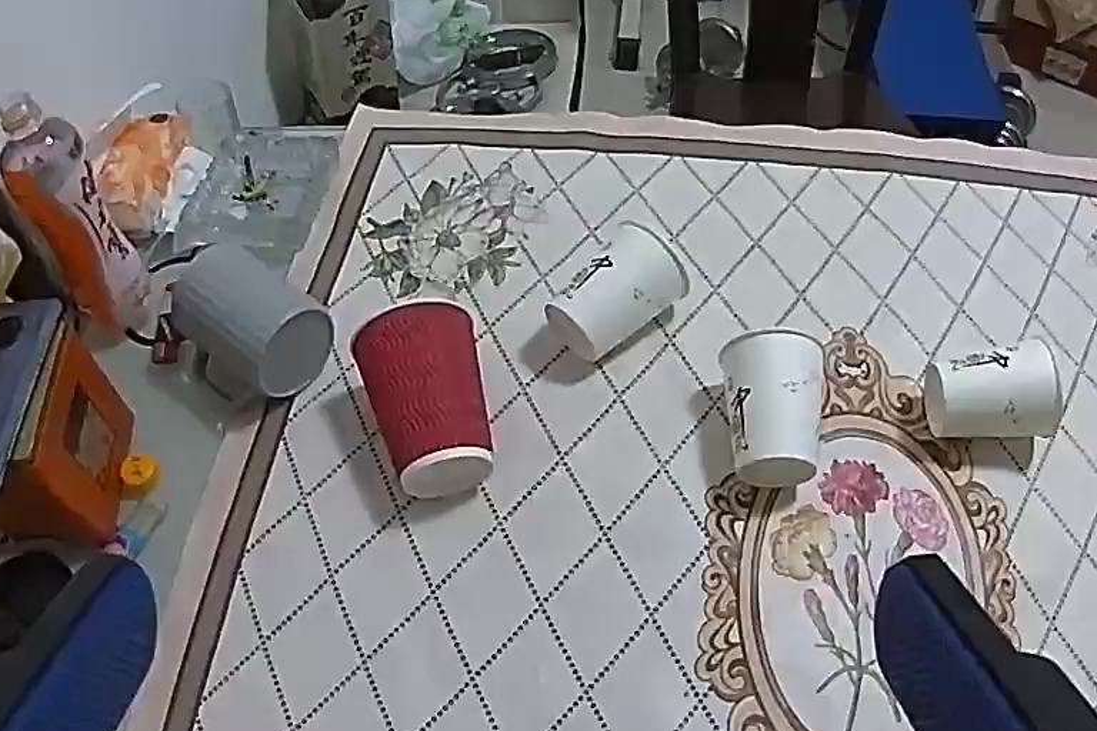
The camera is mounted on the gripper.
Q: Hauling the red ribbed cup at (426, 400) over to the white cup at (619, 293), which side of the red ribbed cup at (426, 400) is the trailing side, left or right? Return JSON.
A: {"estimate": "left"}
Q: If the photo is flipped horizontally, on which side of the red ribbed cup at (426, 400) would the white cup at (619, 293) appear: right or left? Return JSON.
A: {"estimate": "left"}
